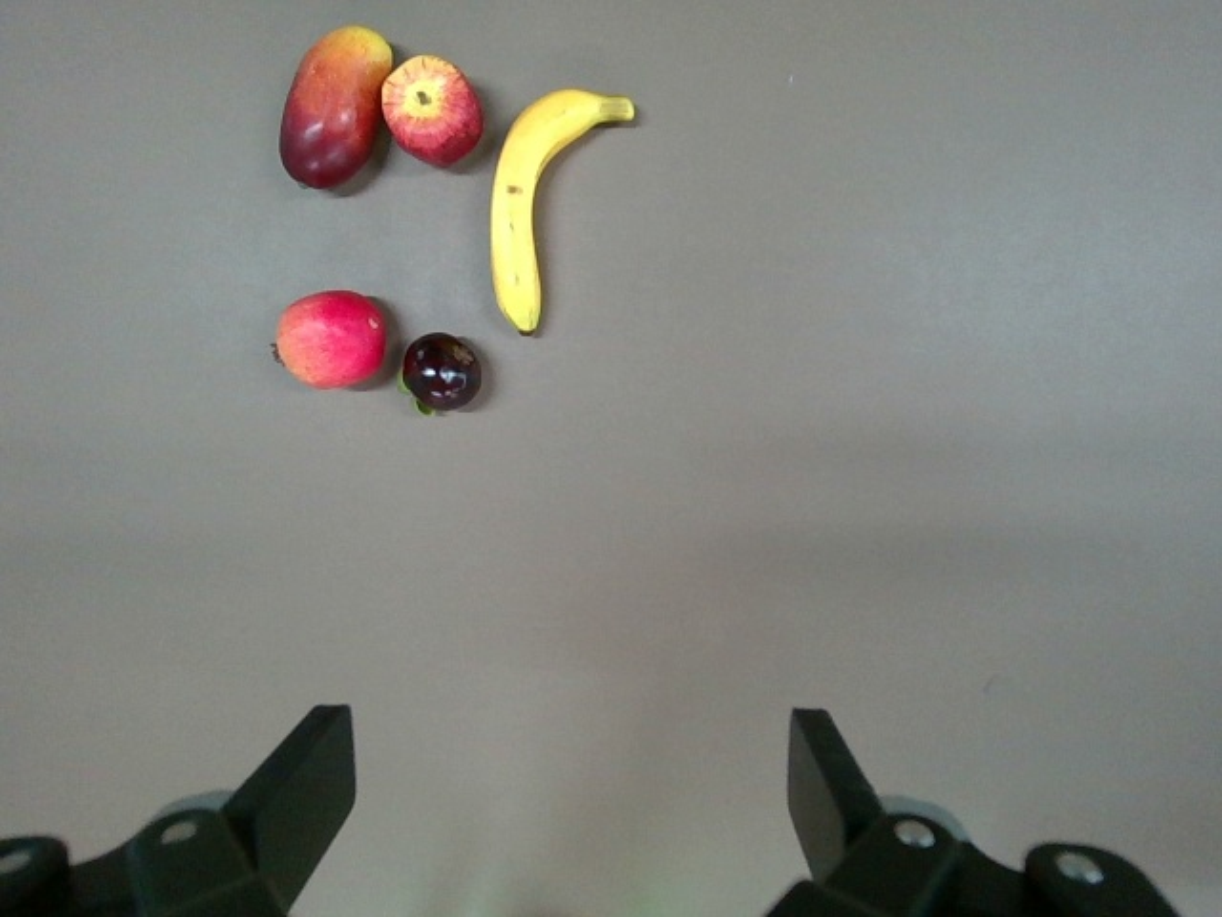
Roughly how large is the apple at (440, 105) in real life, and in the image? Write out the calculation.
Physical span ≈ 6.5 cm
Edge pixels: (392, 134), (471, 87)
Span in pixels = √((471 − 392)² + (134 − 87)²) = 92 px
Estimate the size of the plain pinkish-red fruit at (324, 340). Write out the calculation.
Physical span ≈ 7.9 cm
Edge pixels: (275, 340), (384, 340)
Span in pixels = 384 − 275 = 109 px
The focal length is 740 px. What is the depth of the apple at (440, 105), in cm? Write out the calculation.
Distance from the camera = focal length × physical span ÷ span in pixels = 740 × 6.5 ÷ 92 = 52.3 cm
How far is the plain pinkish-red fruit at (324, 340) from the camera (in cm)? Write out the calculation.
Distance from the camera = focal length × physical span ÷ span in pixels = 740 × 7.9 ÷ 109 = 53.6 cm
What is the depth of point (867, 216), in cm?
58.2
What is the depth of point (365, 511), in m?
0.635
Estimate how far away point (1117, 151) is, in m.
0.568
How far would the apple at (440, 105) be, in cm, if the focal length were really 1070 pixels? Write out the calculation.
Distance from the camera = focal length × physical span ÷ span in pixels = 1070 × 6.5 ÷ 92 = 75.6 cm
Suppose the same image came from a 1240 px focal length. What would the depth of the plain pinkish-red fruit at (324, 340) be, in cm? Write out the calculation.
Distance from the camera = focal length × physical span ÷ span in pixels = 1240 × 7.9 ÷ 109 = 89.9 cm
